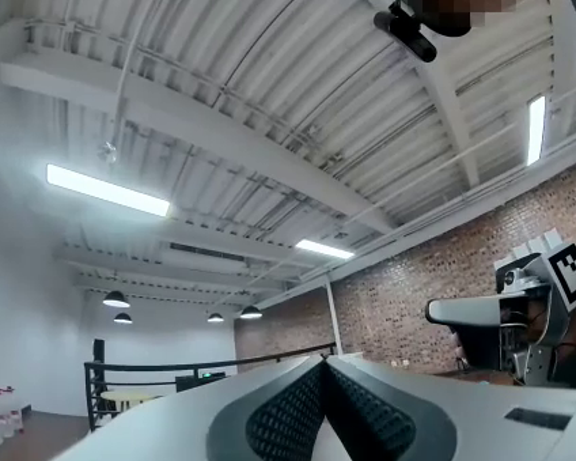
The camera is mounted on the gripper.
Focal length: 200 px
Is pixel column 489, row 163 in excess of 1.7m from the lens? Yes
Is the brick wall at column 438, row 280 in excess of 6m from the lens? No
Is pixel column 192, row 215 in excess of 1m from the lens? Yes
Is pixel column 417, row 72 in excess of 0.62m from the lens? Yes
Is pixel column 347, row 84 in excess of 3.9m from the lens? No
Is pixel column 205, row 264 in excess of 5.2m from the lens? No
